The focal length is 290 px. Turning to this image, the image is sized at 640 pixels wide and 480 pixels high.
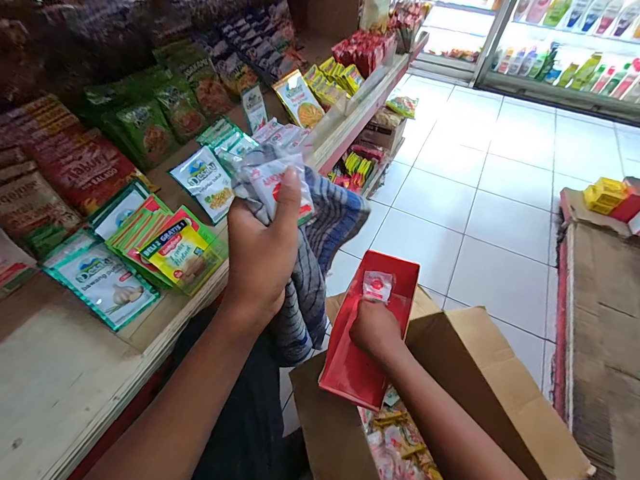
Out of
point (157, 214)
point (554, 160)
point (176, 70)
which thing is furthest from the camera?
point (554, 160)

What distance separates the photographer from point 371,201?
1231 mm

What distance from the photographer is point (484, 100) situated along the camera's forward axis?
1.890m

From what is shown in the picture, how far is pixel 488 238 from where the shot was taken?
3.740 ft

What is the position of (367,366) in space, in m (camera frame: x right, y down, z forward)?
(0.084, 0.223, 0.511)

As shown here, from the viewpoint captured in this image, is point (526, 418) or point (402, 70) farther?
point (402, 70)

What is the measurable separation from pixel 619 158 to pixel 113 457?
217.7 centimetres

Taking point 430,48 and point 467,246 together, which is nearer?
point 467,246

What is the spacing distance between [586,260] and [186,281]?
125.4 cm

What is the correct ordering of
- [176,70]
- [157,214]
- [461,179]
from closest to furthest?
1. [157,214]
2. [176,70]
3. [461,179]

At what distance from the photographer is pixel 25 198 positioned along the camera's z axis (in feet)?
1.395

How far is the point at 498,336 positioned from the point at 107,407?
26.74 inches

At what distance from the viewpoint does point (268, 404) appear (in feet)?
1.092

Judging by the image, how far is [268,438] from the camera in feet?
1.063

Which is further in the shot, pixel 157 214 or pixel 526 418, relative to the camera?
pixel 526 418

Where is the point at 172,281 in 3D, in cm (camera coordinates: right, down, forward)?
(-19.7, 5.5, 38.7)

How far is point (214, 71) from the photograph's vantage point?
0.683m

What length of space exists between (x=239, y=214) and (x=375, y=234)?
0.925 metres

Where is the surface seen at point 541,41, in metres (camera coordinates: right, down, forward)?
(1.330, -1.191, 1.739)

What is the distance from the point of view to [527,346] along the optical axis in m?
0.911

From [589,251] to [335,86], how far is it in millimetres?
1039

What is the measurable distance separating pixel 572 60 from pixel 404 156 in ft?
4.279

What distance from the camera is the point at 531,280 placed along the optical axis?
1.043 m
